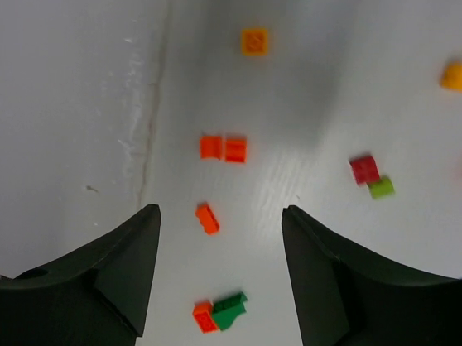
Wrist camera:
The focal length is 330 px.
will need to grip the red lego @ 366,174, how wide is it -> 1.6 cm
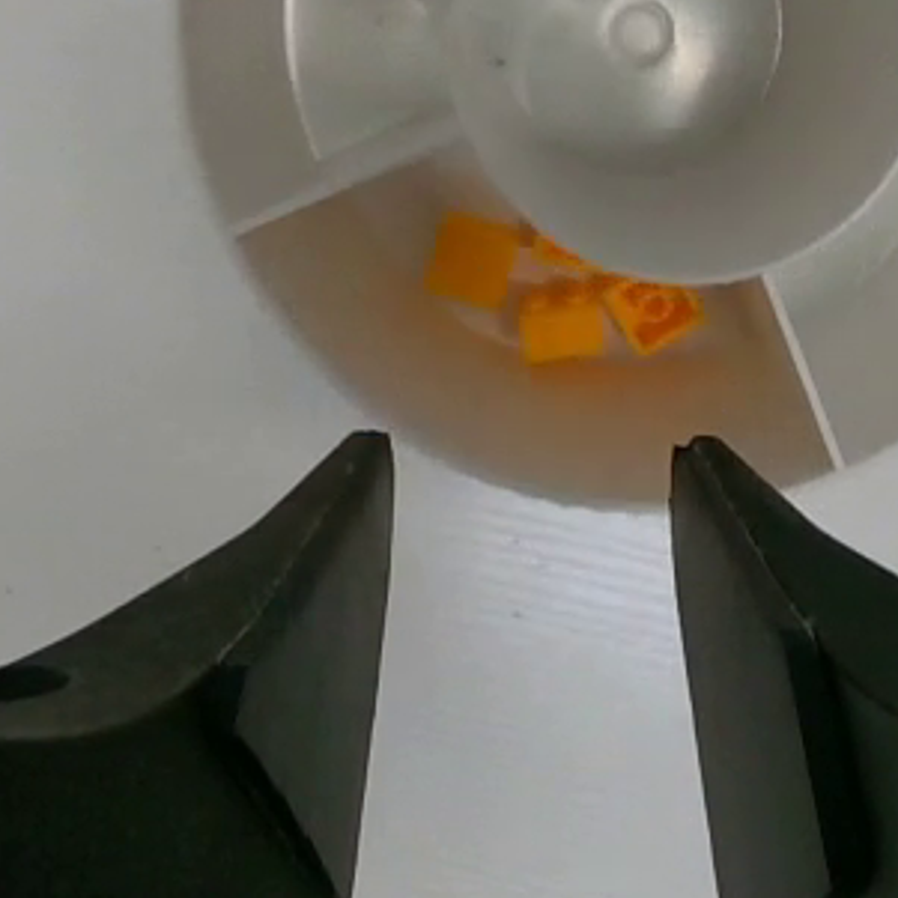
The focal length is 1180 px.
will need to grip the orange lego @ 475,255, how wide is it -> 1.7 cm
